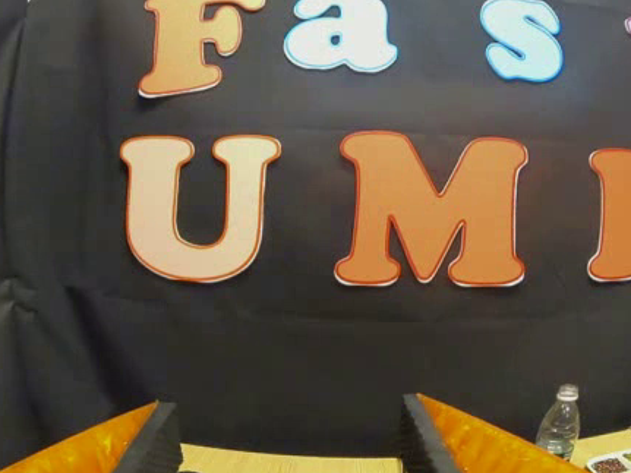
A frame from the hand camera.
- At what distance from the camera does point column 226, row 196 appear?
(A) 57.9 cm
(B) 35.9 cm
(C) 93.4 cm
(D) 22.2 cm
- C
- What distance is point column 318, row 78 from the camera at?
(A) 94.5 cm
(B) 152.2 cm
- A
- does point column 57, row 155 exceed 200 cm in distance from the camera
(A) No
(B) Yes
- A
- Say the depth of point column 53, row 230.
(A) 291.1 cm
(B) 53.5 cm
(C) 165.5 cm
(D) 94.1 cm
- D
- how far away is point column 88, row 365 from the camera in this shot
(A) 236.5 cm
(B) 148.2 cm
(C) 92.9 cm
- C
